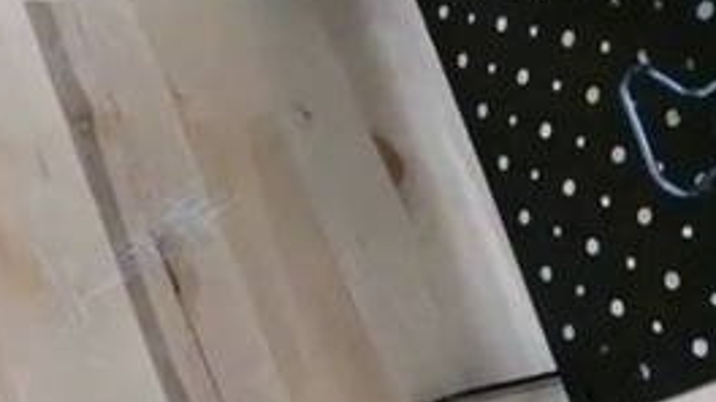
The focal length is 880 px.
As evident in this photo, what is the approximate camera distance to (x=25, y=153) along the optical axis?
11.98 inches

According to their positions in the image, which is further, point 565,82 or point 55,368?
point 565,82

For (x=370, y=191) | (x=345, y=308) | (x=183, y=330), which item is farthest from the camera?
(x=370, y=191)

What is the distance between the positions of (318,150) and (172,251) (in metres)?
0.086

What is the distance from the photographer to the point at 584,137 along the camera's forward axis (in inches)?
13.34

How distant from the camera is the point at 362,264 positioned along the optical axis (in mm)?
355

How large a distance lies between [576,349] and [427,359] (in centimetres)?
5.9

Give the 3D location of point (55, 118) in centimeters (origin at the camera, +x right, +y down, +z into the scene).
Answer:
(-10.8, -2.9, 31.7)

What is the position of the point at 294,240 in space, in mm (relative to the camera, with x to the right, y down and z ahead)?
(-25, 16, 344)

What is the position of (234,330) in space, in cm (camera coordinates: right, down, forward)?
(-4.4, 4.6, 31.2)

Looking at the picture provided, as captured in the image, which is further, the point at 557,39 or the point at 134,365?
the point at 557,39

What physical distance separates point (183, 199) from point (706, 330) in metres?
0.192

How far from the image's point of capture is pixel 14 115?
1.015 feet

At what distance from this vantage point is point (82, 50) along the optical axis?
0.337m

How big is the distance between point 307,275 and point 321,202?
0.035 m

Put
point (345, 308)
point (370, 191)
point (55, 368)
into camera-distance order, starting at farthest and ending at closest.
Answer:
1. point (370, 191)
2. point (345, 308)
3. point (55, 368)

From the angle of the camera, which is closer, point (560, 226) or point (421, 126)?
point (560, 226)

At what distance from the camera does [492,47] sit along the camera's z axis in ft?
1.215

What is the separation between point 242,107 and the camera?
36.3 cm

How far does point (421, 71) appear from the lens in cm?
42.9

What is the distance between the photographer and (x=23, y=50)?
1.062ft

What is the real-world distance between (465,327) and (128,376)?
5.75 inches

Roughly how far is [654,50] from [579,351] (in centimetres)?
11.6
